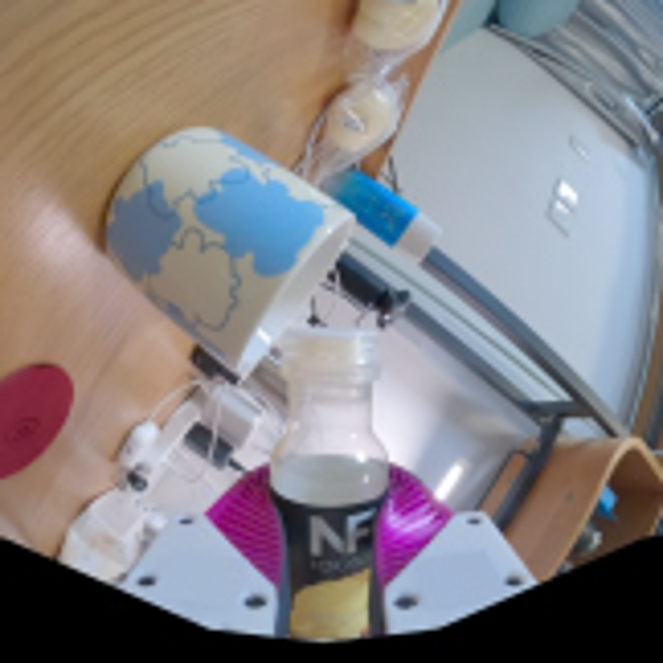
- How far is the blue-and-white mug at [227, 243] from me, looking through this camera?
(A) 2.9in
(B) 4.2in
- (B) 4.2in
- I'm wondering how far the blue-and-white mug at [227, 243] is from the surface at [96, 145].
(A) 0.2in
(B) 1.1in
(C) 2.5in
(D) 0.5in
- (C) 2.5in
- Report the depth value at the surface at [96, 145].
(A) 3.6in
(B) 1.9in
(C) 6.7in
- (A) 3.6in
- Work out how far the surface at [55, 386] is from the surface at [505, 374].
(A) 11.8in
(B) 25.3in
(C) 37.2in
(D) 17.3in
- (B) 25.3in
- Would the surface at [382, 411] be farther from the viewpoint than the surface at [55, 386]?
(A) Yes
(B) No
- (A) Yes
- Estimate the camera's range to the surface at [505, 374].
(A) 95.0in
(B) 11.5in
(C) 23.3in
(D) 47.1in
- (C) 23.3in
